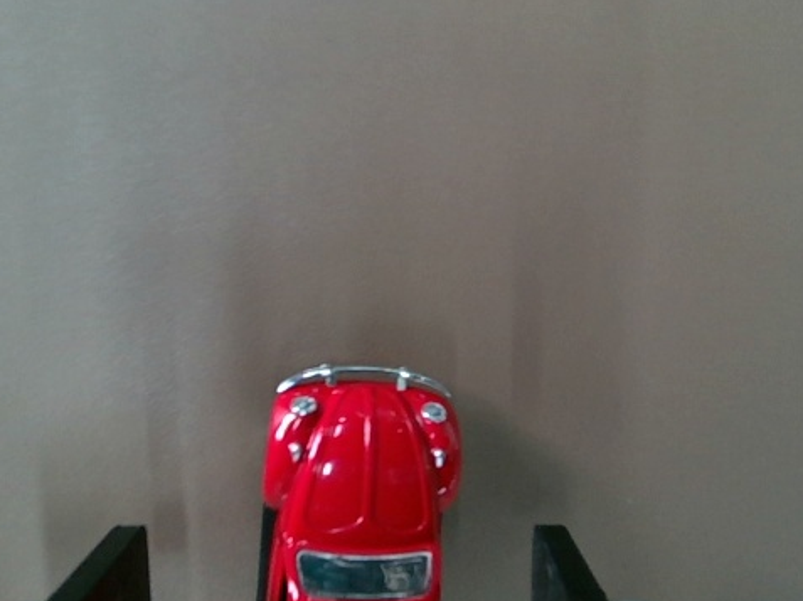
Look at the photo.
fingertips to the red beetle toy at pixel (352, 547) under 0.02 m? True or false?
False
